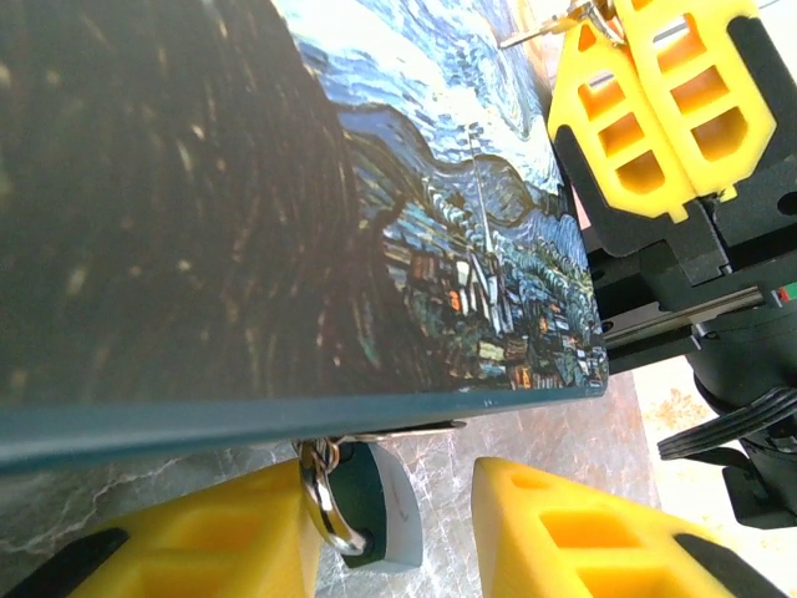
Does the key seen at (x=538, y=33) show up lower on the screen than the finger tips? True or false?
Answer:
false
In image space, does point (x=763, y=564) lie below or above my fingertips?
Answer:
below
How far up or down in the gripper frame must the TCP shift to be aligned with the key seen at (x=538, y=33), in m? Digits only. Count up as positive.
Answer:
0.079
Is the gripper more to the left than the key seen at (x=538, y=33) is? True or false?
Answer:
true
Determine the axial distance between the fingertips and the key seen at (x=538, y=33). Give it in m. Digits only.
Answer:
0.075
